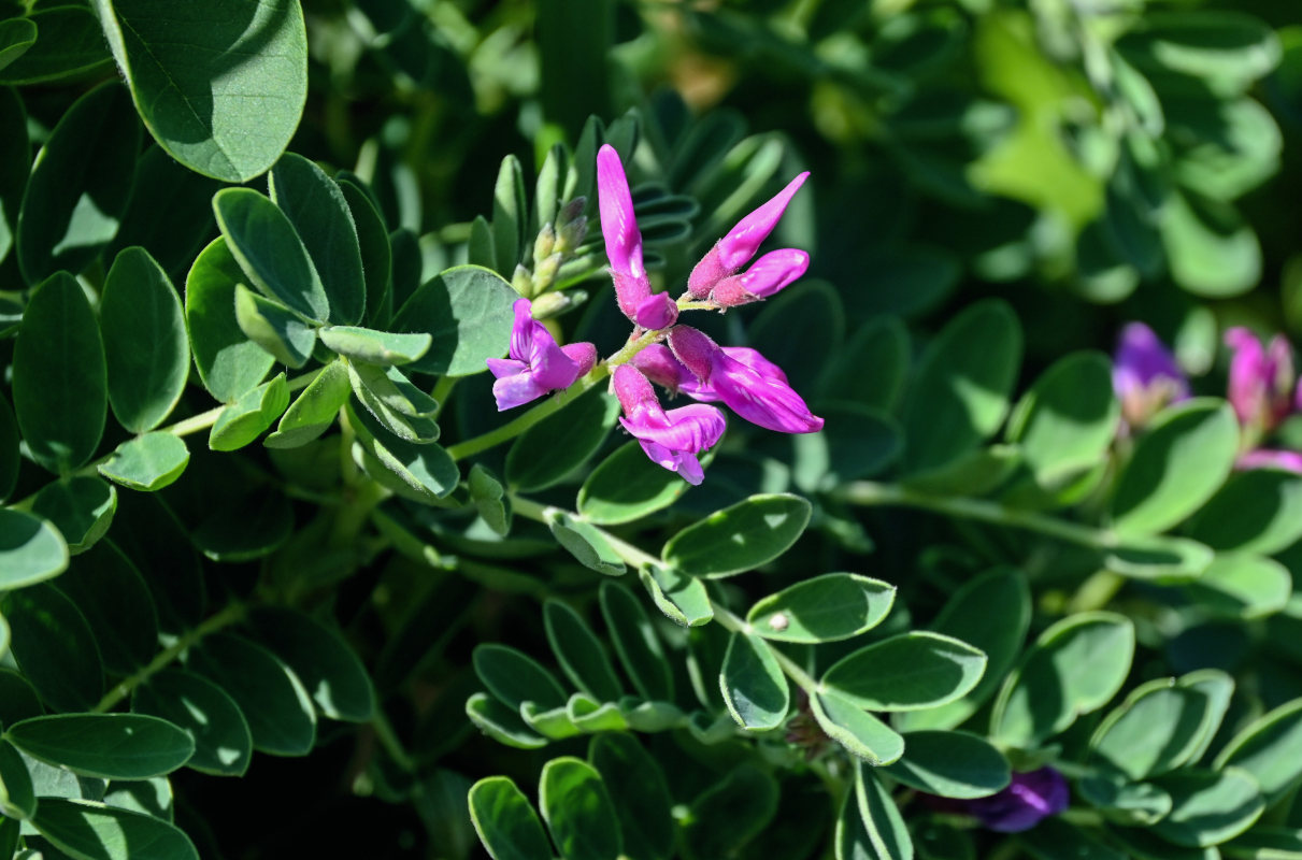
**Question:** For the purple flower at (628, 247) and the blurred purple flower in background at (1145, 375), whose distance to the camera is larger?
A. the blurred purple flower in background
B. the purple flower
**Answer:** A

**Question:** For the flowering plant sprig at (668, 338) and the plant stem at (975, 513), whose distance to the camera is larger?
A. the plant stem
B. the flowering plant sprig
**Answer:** A

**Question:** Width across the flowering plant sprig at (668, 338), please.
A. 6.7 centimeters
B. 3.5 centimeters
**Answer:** B

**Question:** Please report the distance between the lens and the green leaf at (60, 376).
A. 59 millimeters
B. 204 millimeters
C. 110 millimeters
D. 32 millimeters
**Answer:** B

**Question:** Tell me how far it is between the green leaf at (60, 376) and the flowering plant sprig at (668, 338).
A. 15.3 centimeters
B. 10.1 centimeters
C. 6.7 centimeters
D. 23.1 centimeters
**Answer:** C

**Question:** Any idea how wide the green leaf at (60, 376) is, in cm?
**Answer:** 1.0 centimeters

